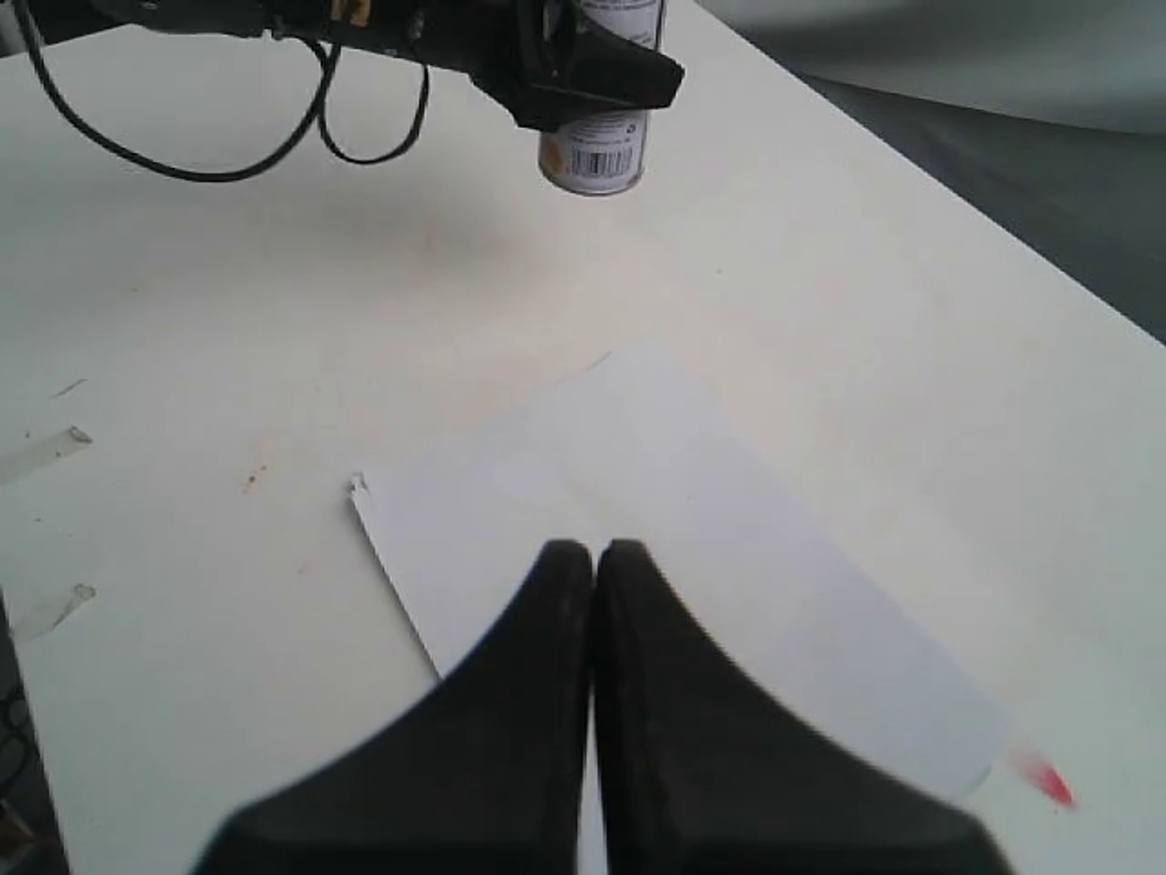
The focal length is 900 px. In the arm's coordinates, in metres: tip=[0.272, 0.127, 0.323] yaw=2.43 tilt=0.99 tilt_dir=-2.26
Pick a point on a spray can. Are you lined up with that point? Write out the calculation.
Spray can: at (593, 155)
Where the gripper would land, going straight down: below the image
Offset right in the image ≈ 0.003 m
Offset up in the image ≈ 0.363 m
Image right, in the arm's axes = (cos(yaw), sin(yaw)) = (cos(2.43), sin(2.43)) = (-0.757, 0.653)
Image up, in the arm's axes = (-sin(yaw), cos(yaw)) = (-0.653, -0.757)
Move = offset right · image right + offset up · image up = 0.003 · (-0.757, 0.653) + 0.363 · (-0.653, -0.757) = (-0.239, -0.273) m
New position = tip + move = (0.272, 0.127) + (-0.239, -0.273) = (0.033, -0.146) m
Distance to move = √((-0.239)² + (-0.273)²) = 0.363 m
Lined up (within 0.02 m)? 0.363 ≥ 0.02, so no
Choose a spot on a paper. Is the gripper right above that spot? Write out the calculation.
Paper: at (625, 451)
Where the gripper would land, going straight down: below the image
Offset right in the image ≈ 0.024 m
Offset up in the image ≈ 0.254 m
Image right, in the arm's axes = (cos(yaw), sin(yaw)) = (cos(2.43), sin(2.43)) = (-0.757, 0.653)
Image up, in the arm's axes = (-sin(yaw), cos(yaw)) = (-0.653, -0.757)
Move = offset right · image right + offset up · image up = 0.024 · (-0.757, 0.653) + 0.254 · (-0.653, -0.757) = (-0.184, -0.177) m
New position = tip + move = (0.272, 0.127) + (-0.184, -0.177) = (0.088, -0.050) m
Distance to move = √((-0.184)² + (-0.177)²) = 0.255 m
Lined up (within 0.02 m)? 0.255 ≥ 0.02, so no
